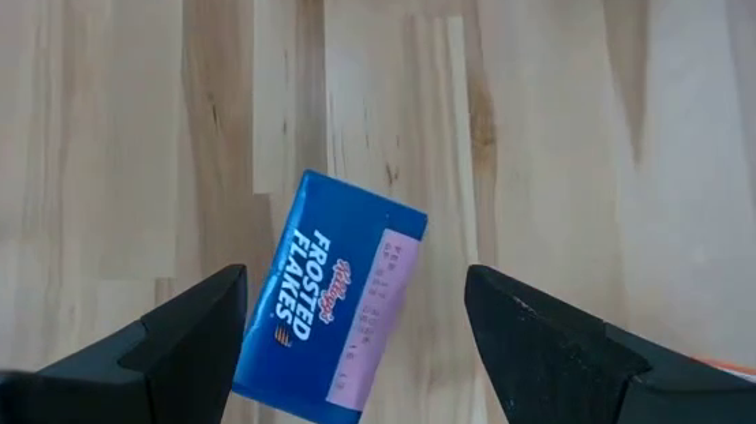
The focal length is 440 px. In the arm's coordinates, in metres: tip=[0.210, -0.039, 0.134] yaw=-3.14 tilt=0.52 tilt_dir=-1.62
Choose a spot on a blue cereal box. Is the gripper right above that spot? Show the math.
Blue cereal box: pixel (330, 319)
Spot straight below the gripper: (353, 286)
Gap right in the image ≈ -0.007 m
Gap up in the image ≈ -0.010 m
Image right, in the arm's axes = (cos(yaw), sin(yaw)) = (cos(-3.14), sin(-3.14)) = (-1.000, -0.002)
Image up, in the arm's axes = (-sin(yaw), cos(yaw)) = (0.002, -1.000)
Move = gap right × image right + gap up × image up = -0.007 × (-1.000, -0.002) + (-0.010) × (0.002, -1.000) = (0.007, 0.010) m
Target = tip + move = (0.210, -0.039) + (0.007, 0.010) = (0.217, -0.029) m
Length of the move = √(0.007² + 0.010²) = 0.012 m
Lined up (within 0.02 m)? 0.012 < 0.02, so yes
